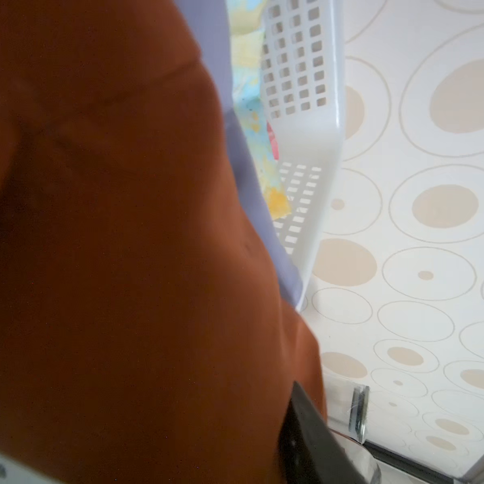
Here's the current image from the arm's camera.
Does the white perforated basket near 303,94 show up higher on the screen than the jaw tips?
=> Yes.
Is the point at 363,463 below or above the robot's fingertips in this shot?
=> In the shot, the point at 363,463 is below the robot's fingertips.
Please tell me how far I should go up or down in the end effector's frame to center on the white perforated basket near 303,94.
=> The gripper should go 9 cm up.
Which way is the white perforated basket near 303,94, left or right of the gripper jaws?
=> Right, as far as I can tell.
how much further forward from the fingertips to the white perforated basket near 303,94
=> 22 cm forward.
